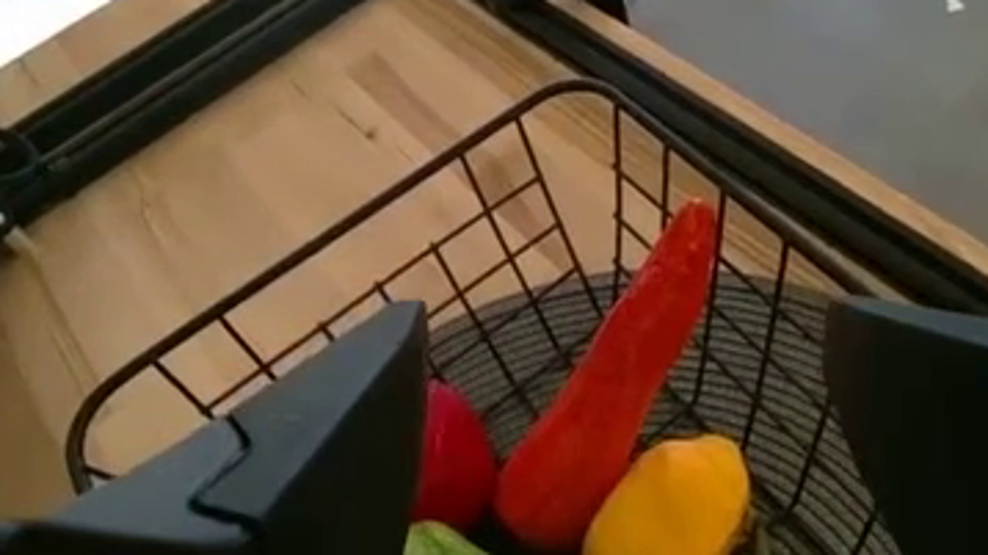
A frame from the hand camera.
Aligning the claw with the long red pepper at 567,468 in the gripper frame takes 0.5 centimetres to the left and 15.5 centimetres down.
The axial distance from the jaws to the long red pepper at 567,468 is 17.1 centimetres.
